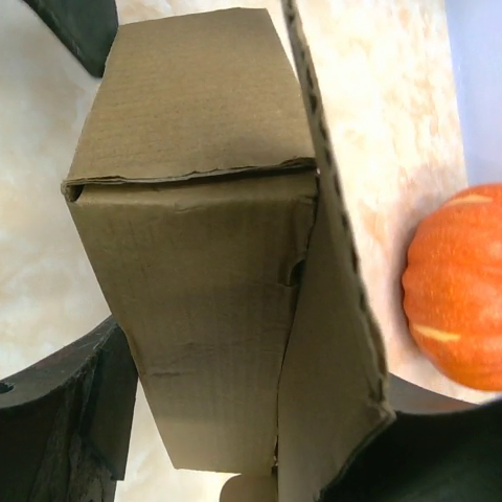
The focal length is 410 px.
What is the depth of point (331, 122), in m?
0.406
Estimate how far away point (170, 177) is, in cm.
7.5
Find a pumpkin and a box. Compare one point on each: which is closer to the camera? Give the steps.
Pumpkin: at (478, 281), depth ≈ 38.4 cm
Box: at (215, 232), depth ≈ 8.0 cm
Compare the depths: 8.0 < 38.4
Answer: box
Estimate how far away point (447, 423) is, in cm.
4.4
